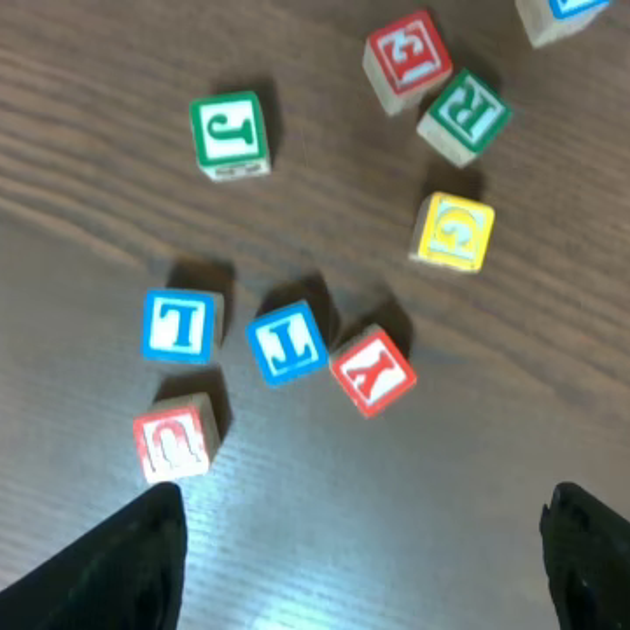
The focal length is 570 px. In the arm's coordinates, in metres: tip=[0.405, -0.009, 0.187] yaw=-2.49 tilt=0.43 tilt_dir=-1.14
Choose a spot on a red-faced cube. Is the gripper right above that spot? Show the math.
Red-faced cube: pixel (370, 368)
Where the gripper would land: (322, 374)
Offset right in the image ≈ 0.021 m
Offset up in the image ≈ 0.003 m
Image right, in the arm's axes = (cos(yaw), sin(yaw)) = (cos(-2.49), sin(-2.49)) = (-0.795, -0.606)
Image up, in the arm's axes = (-sin(yaw), cos(yaw)) = (0.606, -0.795)
Move = offset right · image right + offset up · image up = 0.021 · (-0.795, -0.606) + 0.003 · (0.606, -0.795) = (-0.015, -0.015) m
New position = tip + move = (0.405, -0.009) + (-0.015, -0.015) = (0.390, -0.024) m
Distance to move = √((-0.015)² + (-0.015)²) = 0.021 m
Lined up (within 0.02 m)? 0.021 ≥ 0.02, so no
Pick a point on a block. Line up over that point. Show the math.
Block: pixel (410, 67)
Where the gripper would land: (322, 374)
Offset right in the image ≈ 0.037 m
Offset up in the image ≈ 0.138 m
Image right, in the arm's axes = (cos(yaw), sin(yaw)) = (cos(-2.49), sin(-2.49)) = (-0.795, -0.606)
Image up, in the arm's axes = (-sin(yaw), cos(yaw)) = (0.606, -0.795)
Move = offset right · image right + offset up · image up = 0.037 · (-0.795, -0.606) + 0.138 · (0.606, -0.795) = (0.054, -0.132) m
New position = tip + move = (0.405, -0.009) + (0.054, -0.132) = (0.459, -0.141) m
Distance to move = √(0.054² + (-0.132)²) = 0.143 m
Already lined up (within 0.02 m)? 0.143 ≥ 0.02, so no
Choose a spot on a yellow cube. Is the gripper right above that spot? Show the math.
Yellow cube: pixel (455, 219)
Where the gripper would land: (322, 374)
Offset right in the image ≈ 0.060 m
Offset up in the image ≈ 0.072 m
Image right, in the arm's axes = (cos(yaw), sin(yaw)) = (cos(-2.49), sin(-2.49)) = (-0.795, -0.606)
Image up, in the arm's axes = (-sin(yaw), cos(yaw)) = (0.606, -0.795)
Move = offset right · image right + offset up · image up = 0.060 · (-0.795, -0.606) + 0.072 · (0.606, -0.795) = (-0.004, -0.094) m
New position = tip + move = (0.405, -0.009) + (-0.004, -0.094) = (0.401, -0.103) m
Distance to move = √((-0.004)² + (-0.094)²) = 0.094 m
Lined up (within 0.02 m)? 0.094 ≥ 0.02, so no
